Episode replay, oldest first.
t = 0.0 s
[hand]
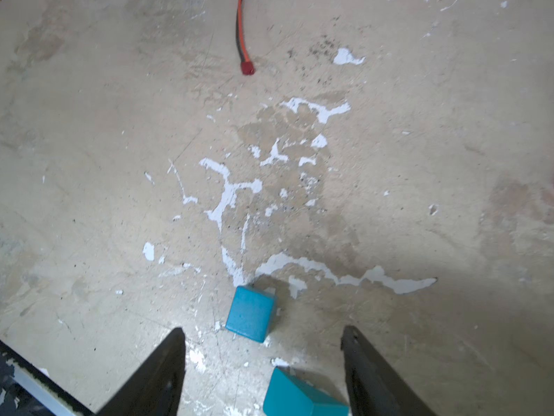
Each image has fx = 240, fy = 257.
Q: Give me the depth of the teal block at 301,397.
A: 160 mm
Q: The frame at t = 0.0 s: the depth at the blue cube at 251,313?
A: 169 mm
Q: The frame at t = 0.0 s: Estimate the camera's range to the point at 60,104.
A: 281 mm
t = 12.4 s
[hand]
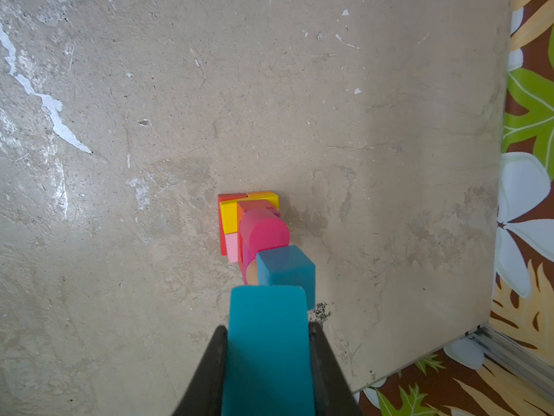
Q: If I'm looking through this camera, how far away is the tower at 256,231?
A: 155 mm
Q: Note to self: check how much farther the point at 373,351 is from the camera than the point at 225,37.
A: 162 mm
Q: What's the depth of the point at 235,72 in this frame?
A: 225 mm
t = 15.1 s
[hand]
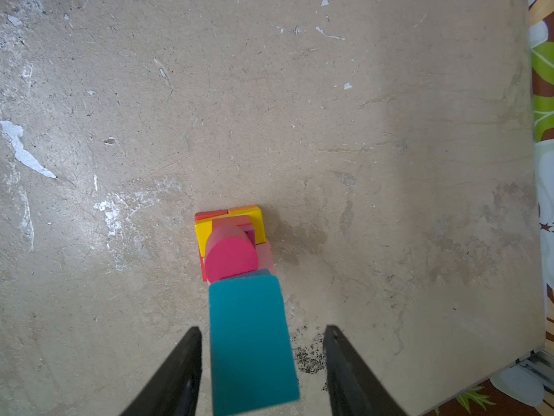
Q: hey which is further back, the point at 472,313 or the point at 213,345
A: the point at 472,313
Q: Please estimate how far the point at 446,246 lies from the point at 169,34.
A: 365 mm
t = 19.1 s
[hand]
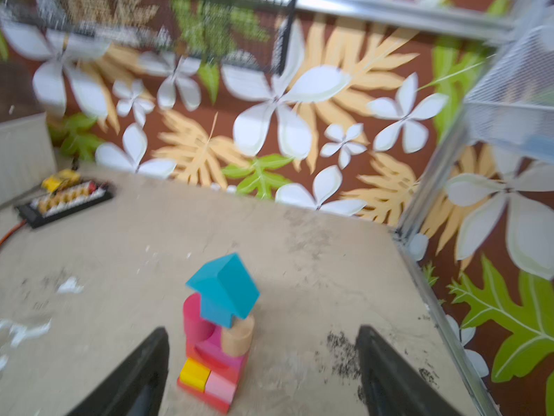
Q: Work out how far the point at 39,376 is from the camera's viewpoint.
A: 231 mm
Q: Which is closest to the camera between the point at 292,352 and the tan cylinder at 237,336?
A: the tan cylinder at 237,336
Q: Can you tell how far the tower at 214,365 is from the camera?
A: 230 mm
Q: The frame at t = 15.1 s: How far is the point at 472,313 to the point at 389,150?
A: 243 mm
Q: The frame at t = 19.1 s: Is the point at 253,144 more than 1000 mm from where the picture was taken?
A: no
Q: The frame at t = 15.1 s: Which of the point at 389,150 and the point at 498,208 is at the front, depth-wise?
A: the point at 389,150
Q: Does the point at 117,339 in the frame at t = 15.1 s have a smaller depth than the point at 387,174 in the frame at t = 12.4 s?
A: yes
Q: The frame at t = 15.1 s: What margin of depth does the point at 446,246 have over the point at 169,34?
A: 111 mm
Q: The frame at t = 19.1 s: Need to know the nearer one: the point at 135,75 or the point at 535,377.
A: the point at 535,377
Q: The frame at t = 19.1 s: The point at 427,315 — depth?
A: 398 mm
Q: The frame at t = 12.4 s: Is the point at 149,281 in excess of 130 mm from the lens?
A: yes
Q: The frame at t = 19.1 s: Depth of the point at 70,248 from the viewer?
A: 362 mm
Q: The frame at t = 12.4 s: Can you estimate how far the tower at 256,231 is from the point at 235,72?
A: 155 mm
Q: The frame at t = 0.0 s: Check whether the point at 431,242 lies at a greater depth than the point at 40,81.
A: no
